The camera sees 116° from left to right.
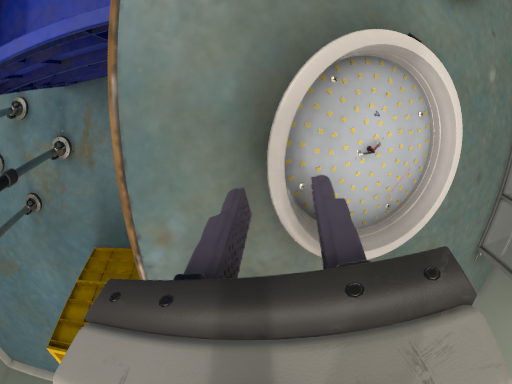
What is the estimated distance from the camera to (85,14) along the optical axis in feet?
0.591

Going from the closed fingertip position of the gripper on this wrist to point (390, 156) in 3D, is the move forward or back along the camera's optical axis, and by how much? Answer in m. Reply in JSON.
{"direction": "forward", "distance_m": 0.031}

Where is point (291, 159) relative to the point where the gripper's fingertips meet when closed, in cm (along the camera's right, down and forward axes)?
(1.0, -2.5, 1.8)

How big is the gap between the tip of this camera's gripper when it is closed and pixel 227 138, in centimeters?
5.7

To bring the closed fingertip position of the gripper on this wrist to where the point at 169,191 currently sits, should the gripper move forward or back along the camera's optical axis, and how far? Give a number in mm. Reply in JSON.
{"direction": "forward", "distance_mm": 30}

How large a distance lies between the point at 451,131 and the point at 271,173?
0.156 metres

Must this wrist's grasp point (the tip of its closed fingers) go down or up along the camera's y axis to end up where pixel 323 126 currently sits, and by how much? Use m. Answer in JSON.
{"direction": "up", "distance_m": 0.047}

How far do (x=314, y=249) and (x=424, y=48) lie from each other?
0.526 feet

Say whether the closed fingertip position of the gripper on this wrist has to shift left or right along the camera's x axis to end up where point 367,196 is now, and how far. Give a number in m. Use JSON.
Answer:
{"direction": "right", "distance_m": 0.077}

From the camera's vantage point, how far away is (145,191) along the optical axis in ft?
0.587

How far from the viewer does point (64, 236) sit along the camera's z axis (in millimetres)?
950

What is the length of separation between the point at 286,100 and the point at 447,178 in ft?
0.515

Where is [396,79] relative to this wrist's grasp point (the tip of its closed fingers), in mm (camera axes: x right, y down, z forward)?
(91, -87, 5)

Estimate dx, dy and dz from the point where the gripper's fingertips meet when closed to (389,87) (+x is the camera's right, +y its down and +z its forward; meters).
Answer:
(0.085, -0.080, 0.007)

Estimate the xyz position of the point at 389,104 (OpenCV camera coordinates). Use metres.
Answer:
(0.100, -0.066, 0.165)

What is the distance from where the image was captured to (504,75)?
189 millimetres

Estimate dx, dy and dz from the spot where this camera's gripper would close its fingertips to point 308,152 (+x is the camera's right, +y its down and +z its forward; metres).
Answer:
(0.021, -0.030, 0.018)

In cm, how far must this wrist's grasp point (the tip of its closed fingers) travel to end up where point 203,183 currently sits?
6.3

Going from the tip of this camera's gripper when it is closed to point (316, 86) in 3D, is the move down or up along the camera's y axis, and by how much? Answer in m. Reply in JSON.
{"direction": "up", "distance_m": 0.071}

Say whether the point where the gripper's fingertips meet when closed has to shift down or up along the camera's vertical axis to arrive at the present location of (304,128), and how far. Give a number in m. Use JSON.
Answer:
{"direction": "up", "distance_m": 0.045}
